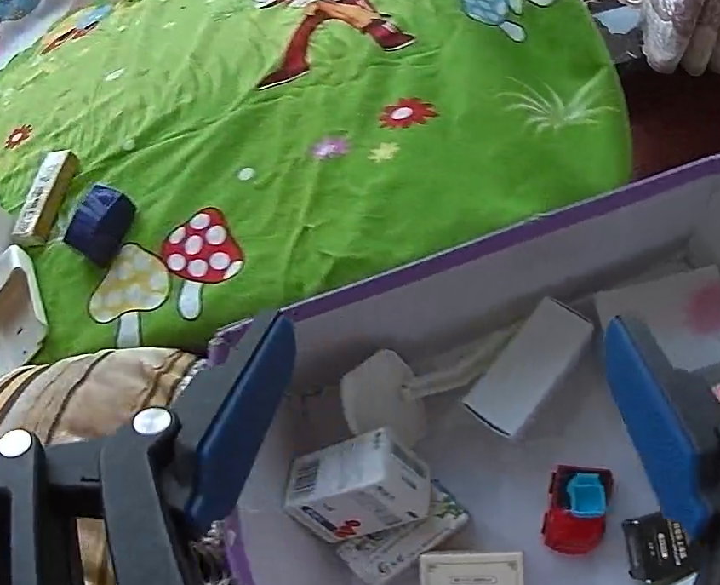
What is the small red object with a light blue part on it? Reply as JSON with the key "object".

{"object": "toy car"}

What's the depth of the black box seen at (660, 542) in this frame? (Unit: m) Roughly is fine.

Somewhere near 0.22 m.

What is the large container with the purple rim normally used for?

Holding or storing things

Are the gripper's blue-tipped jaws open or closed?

Open

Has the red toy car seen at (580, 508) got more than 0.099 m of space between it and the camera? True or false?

True

